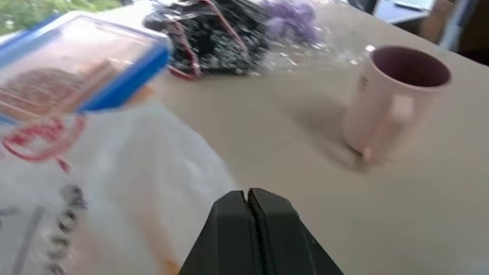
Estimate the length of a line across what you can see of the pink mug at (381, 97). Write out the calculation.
True span ≈ 6.6 cm
Endpoints: (359, 83), (420, 123)
Apparent span = √((420 − 359)² + (123 − 83)²) = 73 px
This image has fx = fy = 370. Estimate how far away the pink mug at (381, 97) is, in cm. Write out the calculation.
Depth = focal length × true span / apparent span = 370 × 6.6 / 73 = 33.5 cm
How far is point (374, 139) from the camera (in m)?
0.36
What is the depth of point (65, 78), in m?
0.31
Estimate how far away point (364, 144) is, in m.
0.36
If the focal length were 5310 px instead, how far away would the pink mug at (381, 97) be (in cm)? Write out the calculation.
Depth = focal length × true span / apparent span = 5310 × 6.6 / 73 = 480.1 cm
